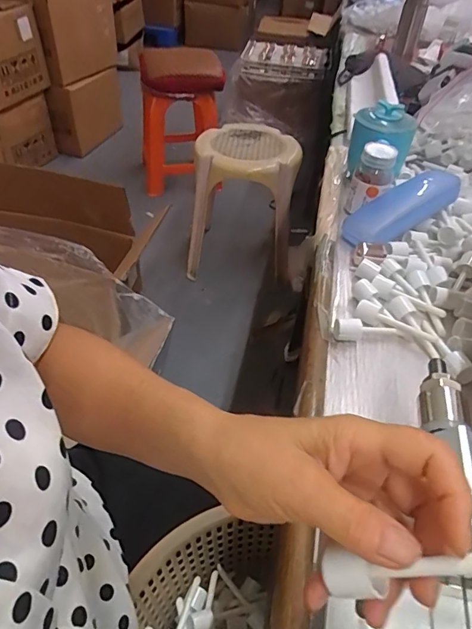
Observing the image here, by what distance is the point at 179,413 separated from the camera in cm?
23.7

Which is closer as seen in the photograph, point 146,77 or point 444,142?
point 444,142

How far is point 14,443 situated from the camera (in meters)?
0.208

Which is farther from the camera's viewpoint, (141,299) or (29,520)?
(141,299)

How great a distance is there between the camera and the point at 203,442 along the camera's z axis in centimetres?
21.2

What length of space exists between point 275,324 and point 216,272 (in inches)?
14.62

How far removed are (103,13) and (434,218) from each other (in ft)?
7.348

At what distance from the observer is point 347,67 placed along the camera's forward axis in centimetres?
114.5

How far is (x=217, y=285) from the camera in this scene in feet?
5.200

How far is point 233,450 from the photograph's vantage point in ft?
0.655

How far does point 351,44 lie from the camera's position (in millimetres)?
1379

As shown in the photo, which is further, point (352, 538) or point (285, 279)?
point (285, 279)

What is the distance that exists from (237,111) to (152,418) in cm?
268.8

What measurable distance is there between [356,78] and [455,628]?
112.7 cm

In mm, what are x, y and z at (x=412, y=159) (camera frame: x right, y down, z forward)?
(267, -235, 682)

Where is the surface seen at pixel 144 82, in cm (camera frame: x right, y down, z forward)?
(-36.5, -92.7, 179.5)

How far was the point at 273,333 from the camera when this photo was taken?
1370 mm

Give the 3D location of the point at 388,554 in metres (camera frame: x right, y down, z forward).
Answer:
(0.059, 0.093, 0.174)

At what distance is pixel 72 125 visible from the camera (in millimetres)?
2156

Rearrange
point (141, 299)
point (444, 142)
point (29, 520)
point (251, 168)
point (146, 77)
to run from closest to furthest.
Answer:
1. point (29, 520)
2. point (444, 142)
3. point (141, 299)
4. point (251, 168)
5. point (146, 77)

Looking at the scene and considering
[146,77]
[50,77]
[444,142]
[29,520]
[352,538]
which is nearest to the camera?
[352,538]

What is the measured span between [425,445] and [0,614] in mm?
182

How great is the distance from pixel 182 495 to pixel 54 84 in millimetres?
2017
